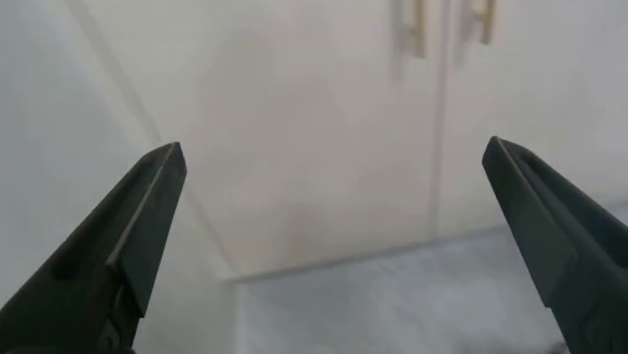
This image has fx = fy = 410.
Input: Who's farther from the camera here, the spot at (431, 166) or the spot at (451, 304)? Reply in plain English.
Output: Depth comparison of the spot at (431, 166) and the spot at (451, 304): the farther is the spot at (451, 304).
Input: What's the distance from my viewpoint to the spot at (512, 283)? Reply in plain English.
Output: Relative to the camera, the spot at (512, 283) sits at a depth of 0.781m.
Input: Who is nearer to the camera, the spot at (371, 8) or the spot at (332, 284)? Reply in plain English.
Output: Of the spot at (371, 8) and the spot at (332, 284), the one in front from the camera's view is the spot at (371, 8).
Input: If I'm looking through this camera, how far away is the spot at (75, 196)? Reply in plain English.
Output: The distance from the camera to the spot at (75, 196) is 0.402m.
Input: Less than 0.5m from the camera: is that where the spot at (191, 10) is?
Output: yes
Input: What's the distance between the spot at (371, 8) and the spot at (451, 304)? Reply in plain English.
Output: The 3D distance between the spot at (371, 8) and the spot at (451, 304) comes to 0.584m.
